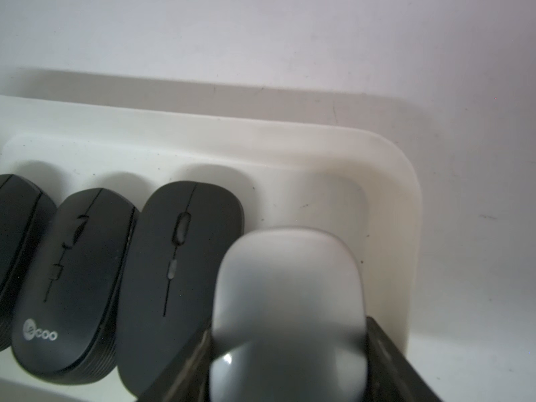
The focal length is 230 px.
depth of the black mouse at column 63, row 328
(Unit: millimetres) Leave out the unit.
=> 110
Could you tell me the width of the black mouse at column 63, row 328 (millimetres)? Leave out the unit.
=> 50
